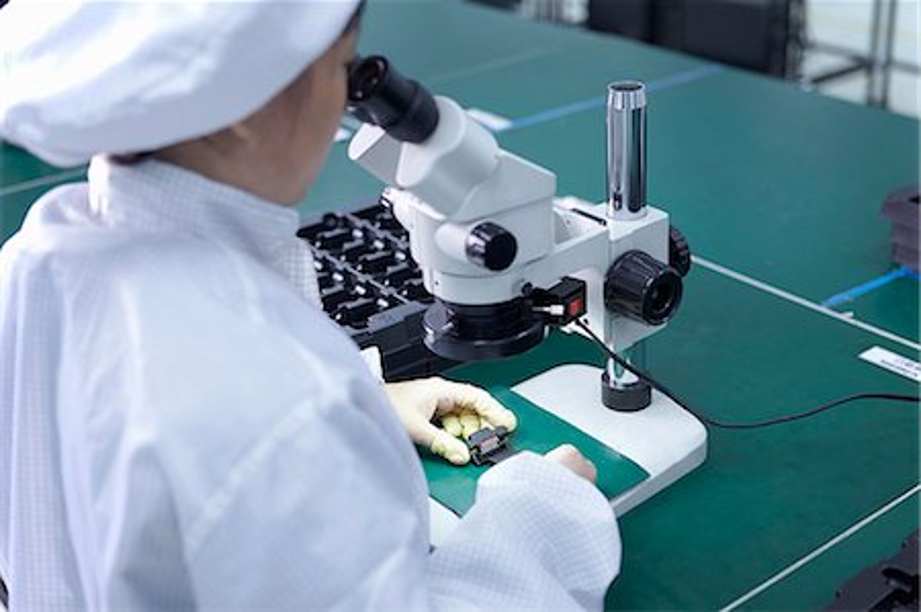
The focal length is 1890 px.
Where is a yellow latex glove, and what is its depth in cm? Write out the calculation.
Location: (447, 414)
Endpoints: (387, 396), (512, 428)
Size in pixels = sqrt((512 - 387)^2 + (428 - 396)^2) = 129 px
Actual size ≈ 11.6 cm
Distance from the camera = focal length * actual size / size in pixels = 1890 * 11.6 / 129 = 170.0 cm
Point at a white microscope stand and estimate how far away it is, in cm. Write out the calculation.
Location: (615, 430)
Endpoints: (430, 500), (705, 428)
Size in pixels = sqrt((705 - 430)^2 + (500 - 428)^2) = 284 px
Actual size ≈ 25.4 cm
Distance from the camera = focal length * actual size / size in pixels = 1890 * 25.4 / 284 = 169.0 cm
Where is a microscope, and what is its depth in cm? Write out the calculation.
Location: (537, 260)
Endpoints: (365, 60), (700, 461)
Size in pixels = sqrt((700 - 365)^2 + (461 - 60)^2) = 523 px
Actual size ≈ 42.7 cm
Distance from the camera = focal length * actual size / size in pixels = 1890 * 42.7 / 523 = 154.3 cm
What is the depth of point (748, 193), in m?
2.253
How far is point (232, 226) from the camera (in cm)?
131.9
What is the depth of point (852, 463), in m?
1.672
